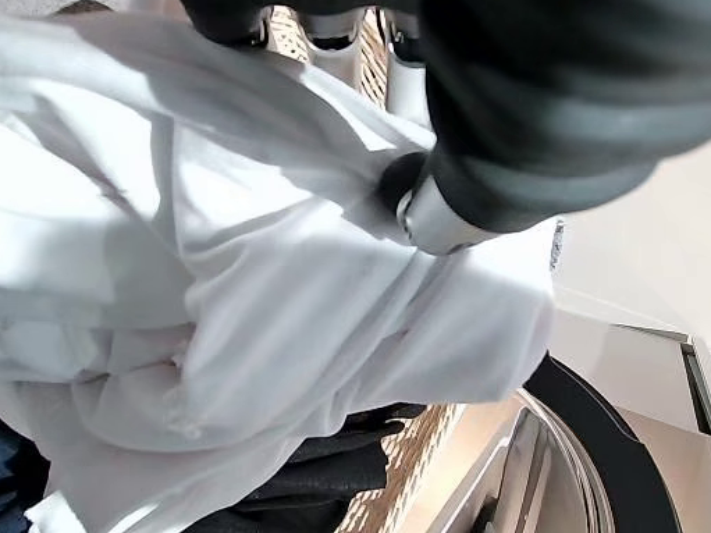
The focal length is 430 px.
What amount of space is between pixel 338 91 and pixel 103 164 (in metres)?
0.07

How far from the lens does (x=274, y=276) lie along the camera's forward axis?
0.378 ft

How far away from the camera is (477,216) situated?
87 mm

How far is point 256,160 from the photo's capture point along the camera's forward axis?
115 millimetres

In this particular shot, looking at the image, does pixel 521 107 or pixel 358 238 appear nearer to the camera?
pixel 521 107

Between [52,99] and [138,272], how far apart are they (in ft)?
0.16

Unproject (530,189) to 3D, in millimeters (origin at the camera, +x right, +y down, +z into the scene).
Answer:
(30, -13, 74)

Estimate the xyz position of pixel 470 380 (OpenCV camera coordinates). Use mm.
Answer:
(37, 36, 139)

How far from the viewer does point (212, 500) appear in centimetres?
15.9

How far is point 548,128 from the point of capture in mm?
62

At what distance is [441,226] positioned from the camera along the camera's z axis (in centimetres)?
10.0

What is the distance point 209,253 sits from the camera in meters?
0.12

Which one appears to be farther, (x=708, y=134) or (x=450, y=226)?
(x=450, y=226)

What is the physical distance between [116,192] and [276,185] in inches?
1.79

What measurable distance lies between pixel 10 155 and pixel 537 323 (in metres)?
0.15

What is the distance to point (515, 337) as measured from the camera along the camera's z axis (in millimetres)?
132

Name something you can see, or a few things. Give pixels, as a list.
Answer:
- white cloth (174, 259)
